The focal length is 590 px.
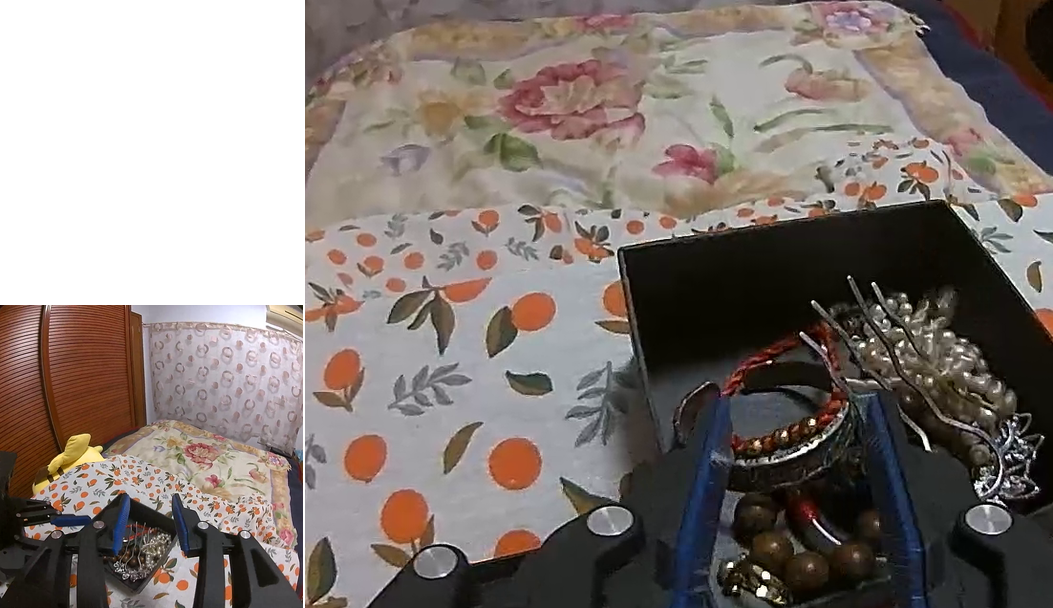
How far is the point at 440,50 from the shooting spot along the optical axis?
106.3 centimetres

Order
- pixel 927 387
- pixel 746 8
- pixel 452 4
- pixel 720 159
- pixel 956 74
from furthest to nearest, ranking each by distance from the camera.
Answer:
1. pixel 452 4
2. pixel 746 8
3. pixel 956 74
4. pixel 720 159
5. pixel 927 387

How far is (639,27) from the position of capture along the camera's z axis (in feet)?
3.753

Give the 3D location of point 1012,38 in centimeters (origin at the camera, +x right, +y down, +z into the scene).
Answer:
(101.5, -83.8, 149.2)

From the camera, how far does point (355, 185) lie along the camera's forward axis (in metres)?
0.751

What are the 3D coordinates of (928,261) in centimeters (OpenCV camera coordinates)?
(10.0, -1.7, 22.1)

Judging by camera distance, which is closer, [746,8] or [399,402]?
[399,402]

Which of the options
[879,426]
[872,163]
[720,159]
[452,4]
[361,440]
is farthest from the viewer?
[452,4]

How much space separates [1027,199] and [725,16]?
41.58 inches

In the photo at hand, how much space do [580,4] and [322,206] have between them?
1382 millimetres

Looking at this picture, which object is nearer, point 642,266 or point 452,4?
point 642,266

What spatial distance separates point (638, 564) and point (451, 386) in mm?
179

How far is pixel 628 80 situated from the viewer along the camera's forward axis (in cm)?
99.9

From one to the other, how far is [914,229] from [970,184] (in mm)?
617

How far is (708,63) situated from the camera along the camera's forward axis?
1034mm

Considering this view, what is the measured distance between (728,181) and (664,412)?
0.589m

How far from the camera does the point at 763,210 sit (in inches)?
27.45

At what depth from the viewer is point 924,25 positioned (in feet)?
3.729

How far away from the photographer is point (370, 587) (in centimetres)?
17.4

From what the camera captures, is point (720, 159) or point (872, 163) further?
point (720, 159)

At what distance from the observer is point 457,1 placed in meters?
1.672

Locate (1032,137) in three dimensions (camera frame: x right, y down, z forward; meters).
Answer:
(0.597, -0.284, 0.841)

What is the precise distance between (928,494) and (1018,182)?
0.824 m
